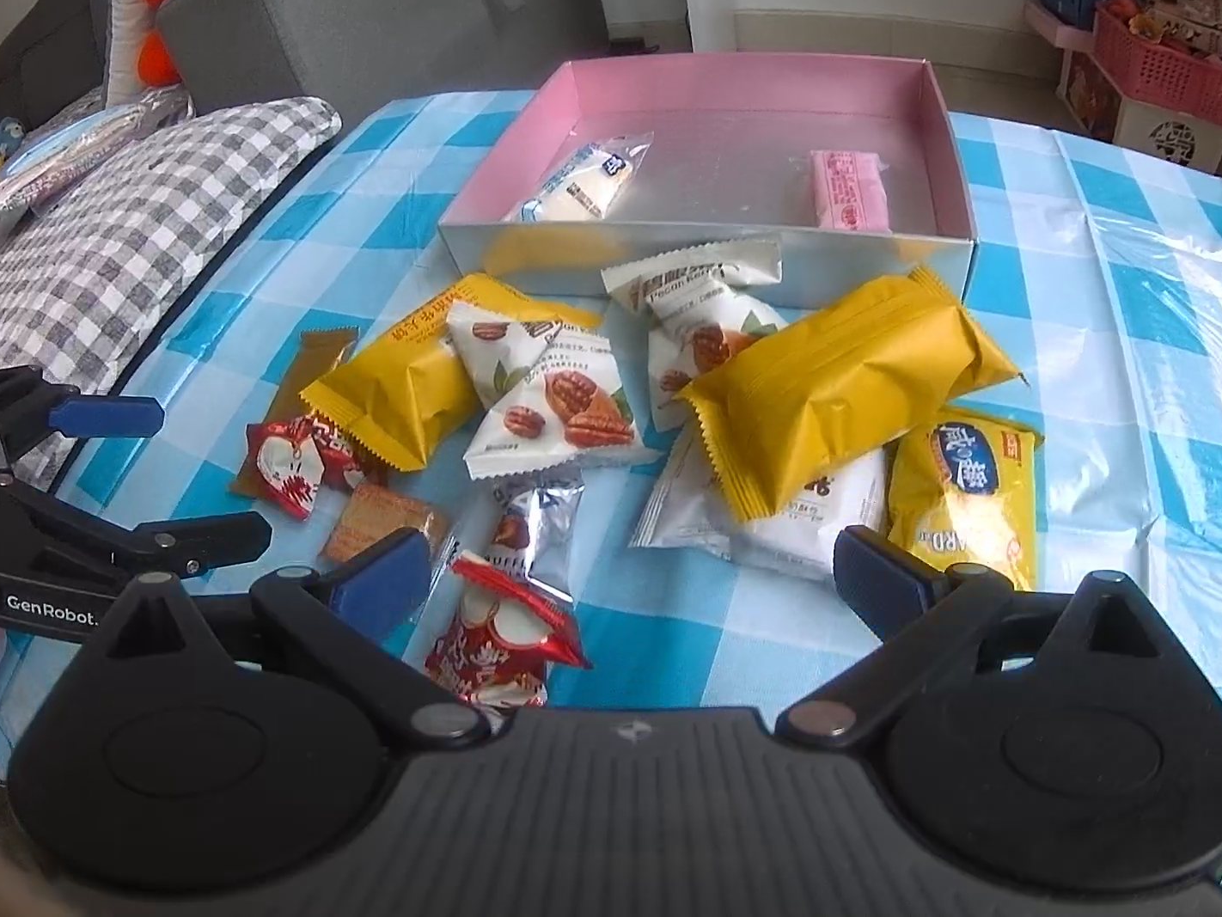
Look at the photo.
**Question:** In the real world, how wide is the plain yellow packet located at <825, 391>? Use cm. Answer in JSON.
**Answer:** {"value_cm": 5.1}

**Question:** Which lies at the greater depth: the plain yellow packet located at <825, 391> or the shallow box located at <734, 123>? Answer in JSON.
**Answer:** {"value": "shallow box"}

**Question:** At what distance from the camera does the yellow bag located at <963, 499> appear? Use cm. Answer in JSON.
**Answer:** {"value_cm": 18.4}

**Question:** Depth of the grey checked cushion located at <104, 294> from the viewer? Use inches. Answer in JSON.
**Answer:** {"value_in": 12.8}

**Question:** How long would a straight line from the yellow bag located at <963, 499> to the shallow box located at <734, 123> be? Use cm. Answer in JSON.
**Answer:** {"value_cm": 30.5}

